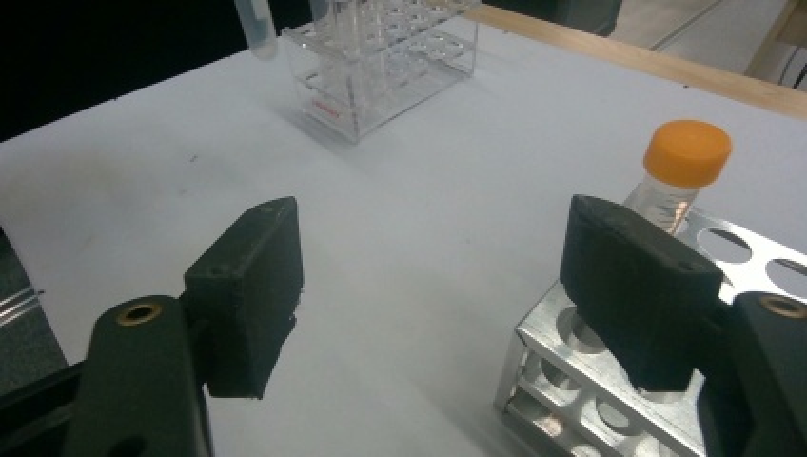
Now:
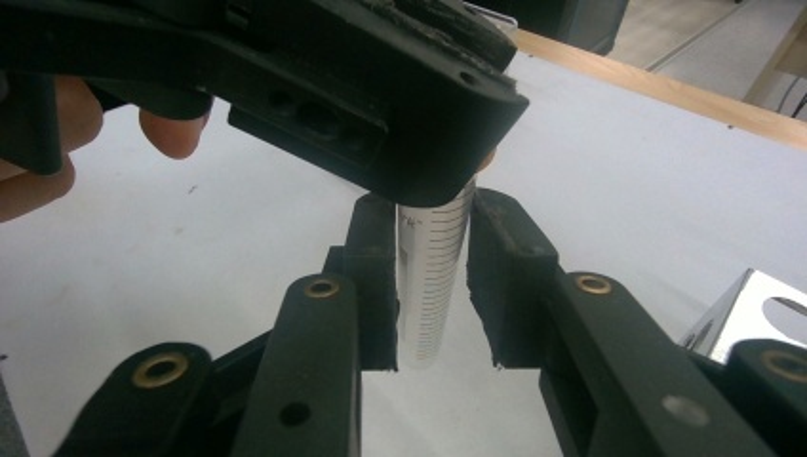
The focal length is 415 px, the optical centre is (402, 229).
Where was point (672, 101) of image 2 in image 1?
[639, 68]
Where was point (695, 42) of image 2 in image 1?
[701, 19]
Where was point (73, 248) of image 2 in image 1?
[93, 208]
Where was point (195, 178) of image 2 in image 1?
[196, 149]
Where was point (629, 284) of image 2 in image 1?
hidden
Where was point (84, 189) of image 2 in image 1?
[101, 161]
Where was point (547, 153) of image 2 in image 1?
[511, 116]
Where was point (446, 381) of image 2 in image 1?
[405, 301]
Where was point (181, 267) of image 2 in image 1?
[185, 220]
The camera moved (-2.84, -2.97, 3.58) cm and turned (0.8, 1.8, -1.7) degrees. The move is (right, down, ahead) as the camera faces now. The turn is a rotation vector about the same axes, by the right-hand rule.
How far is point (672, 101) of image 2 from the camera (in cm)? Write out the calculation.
In image 1: (639, 68)
Lens distortion: small
Corrected for the turn = (639, 68) rotated by (-0.8, -1.8, 1.7) degrees = (625, 84)
Parallax in x = 625 - 672 = -47 px
Pixels from centre = 625 - 402 = 223 px
Depth = (focal length × move right - pixels from centre × move ahead) / parallax = (415 × (-2.84) - 223 × 3.58) / (-47) = (-1178.6 - 798.34) / (-47) = -1976.94 / (-47) = 42.1 cm
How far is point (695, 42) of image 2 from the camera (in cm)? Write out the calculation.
In image 1: (701, 19)
Lens distortion: small
Corrected for the turn = (701, 19) rotated by (-0.8, -1.8, 1.7) degrees = (686, 39)
Parallax in x = 686 - 695 = -9 px, too small to triangulate
Depth ≈ 211.6 cm
